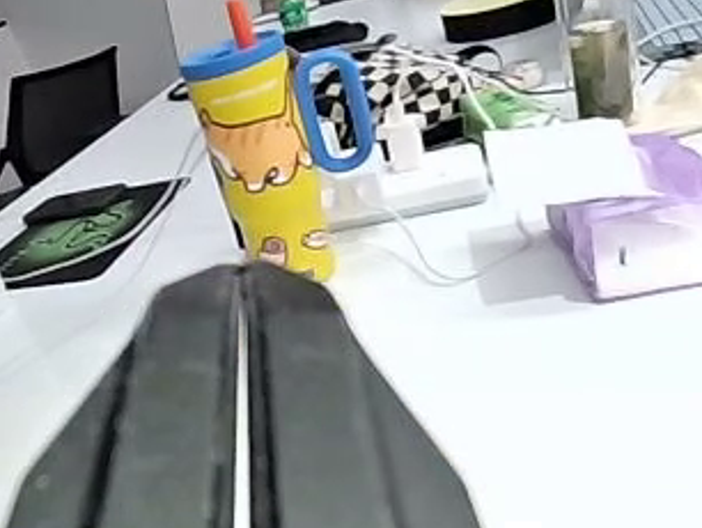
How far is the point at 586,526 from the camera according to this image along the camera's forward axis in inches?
13.38

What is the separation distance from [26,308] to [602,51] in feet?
2.028

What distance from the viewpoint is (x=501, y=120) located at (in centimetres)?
69.6

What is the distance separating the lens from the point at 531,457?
38.1 cm

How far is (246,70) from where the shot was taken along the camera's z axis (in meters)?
0.500

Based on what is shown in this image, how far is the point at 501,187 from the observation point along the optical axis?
49.7cm

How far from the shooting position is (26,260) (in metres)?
0.818

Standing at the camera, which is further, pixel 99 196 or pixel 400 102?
pixel 99 196

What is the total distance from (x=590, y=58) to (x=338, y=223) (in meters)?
0.277

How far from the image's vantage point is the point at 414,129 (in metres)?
0.683

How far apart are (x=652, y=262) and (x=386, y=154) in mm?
296

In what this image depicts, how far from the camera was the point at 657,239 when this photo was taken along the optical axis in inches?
18.37

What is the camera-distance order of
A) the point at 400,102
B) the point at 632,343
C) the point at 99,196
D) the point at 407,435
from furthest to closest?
1. the point at 99,196
2. the point at 400,102
3. the point at 632,343
4. the point at 407,435

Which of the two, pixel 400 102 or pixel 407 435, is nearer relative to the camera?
pixel 407 435

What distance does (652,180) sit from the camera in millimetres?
475

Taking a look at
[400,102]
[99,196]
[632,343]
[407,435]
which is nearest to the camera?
[407,435]

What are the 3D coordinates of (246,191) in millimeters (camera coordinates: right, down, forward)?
(-82, -57, 544)

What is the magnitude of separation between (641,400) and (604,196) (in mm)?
133

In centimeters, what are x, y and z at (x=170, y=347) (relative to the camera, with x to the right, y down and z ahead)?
(-1.9, 0.9, 7.3)

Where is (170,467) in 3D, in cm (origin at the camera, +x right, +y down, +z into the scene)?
(-1.6, 1.8, 6.1)

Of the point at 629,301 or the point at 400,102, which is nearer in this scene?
the point at 629,301

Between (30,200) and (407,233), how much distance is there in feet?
2.326

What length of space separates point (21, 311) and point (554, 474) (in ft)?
1.808
